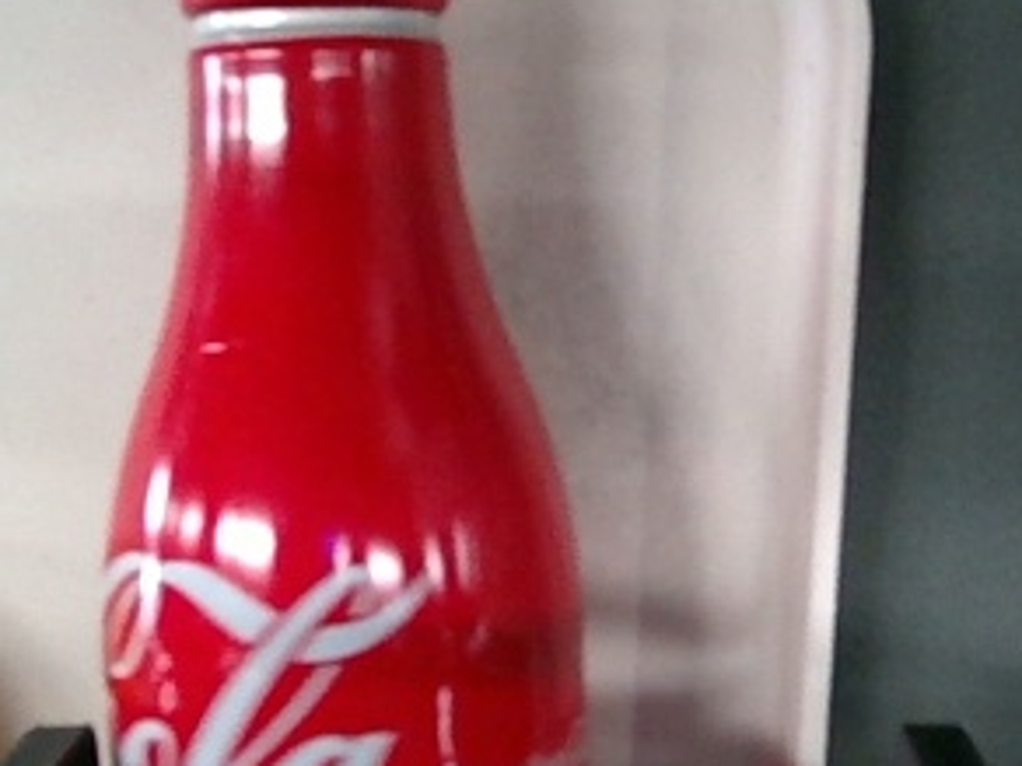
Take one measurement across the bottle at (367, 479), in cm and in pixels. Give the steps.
Actual size: about 4.4 cm
Edges: (119, 486), (556, 475)
Size in pixels = sqrt((556 - 119)^2 + (486 - 475)^2) = 437 px
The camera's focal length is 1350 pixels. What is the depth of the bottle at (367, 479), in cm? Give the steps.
Depth = focal length * actual size / size in pixels = 1350 * 4.4 / 437 = 13.6 cm
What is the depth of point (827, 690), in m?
0.179
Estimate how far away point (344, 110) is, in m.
0.131
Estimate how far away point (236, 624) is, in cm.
12.5
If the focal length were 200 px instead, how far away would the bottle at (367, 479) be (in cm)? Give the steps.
Depth = focal length * actual size / size in pixels = 200 * 4.4 / 437 = 2.0 cm
